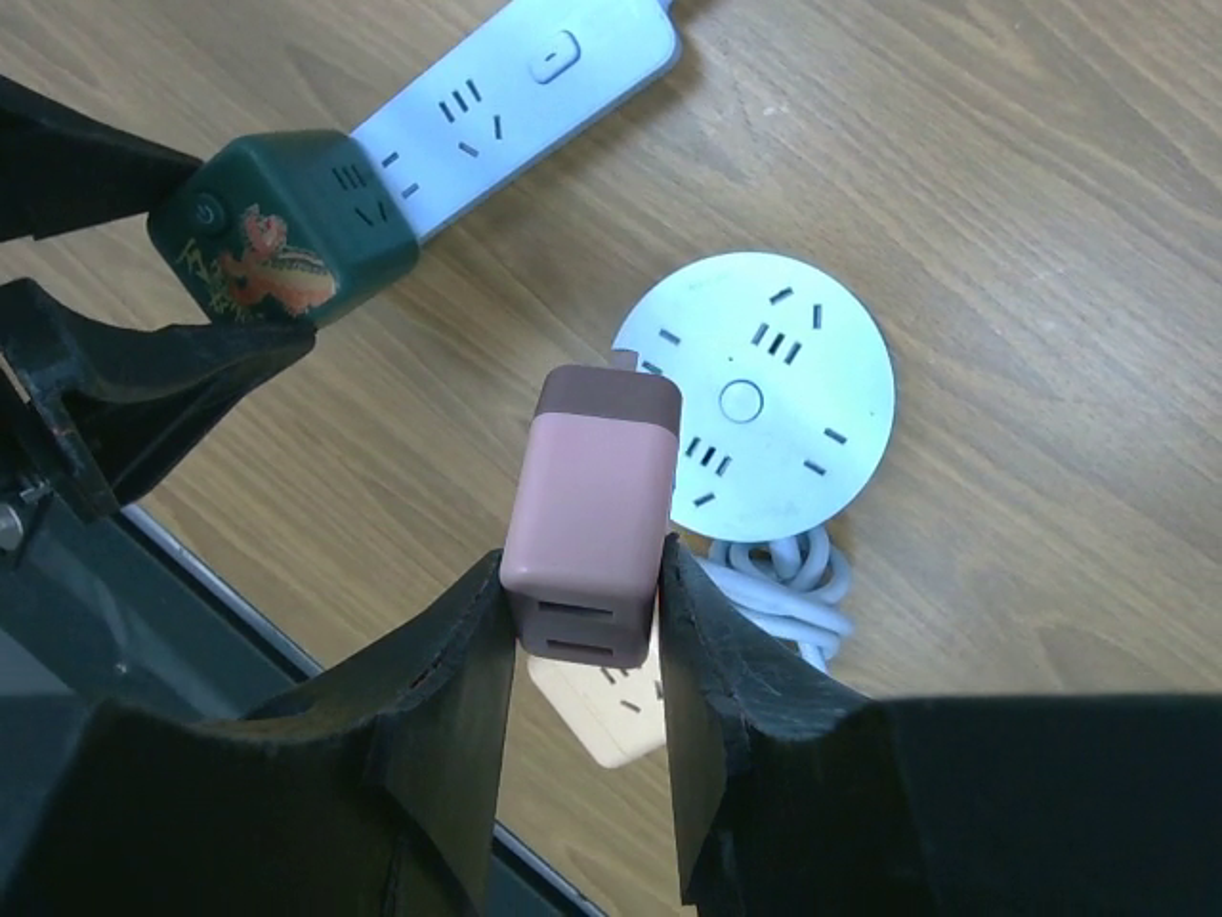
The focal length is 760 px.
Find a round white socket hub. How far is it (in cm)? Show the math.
Pixel: (774, 354)
Edge pixels: (720, 256), (811, 528)
Size in pixels = √((811 - 720)² + (528 - 256)²) = 287 px
Physical size ≈ 9.7 cm
Distance = focal length × physical size / size in pixels = 760 × 9.7 / 287 = 25.7 cm
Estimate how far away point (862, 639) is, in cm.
30.2
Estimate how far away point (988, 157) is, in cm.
24.6
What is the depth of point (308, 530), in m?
0.373
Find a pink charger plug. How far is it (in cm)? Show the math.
Pixel: (596, 486)
Edge pixels: (565, 660), (613, 370)
Size in pixels = √((613 - 565)² + (660 - 370)²) = 294 px
Physical size ≈ 5.4 cm
Distance = focal length × physical size / size in pixels = 760 × 5.4 / 294 = 14.0 cm
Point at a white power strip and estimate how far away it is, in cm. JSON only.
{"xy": [548, 65], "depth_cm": 25.3}
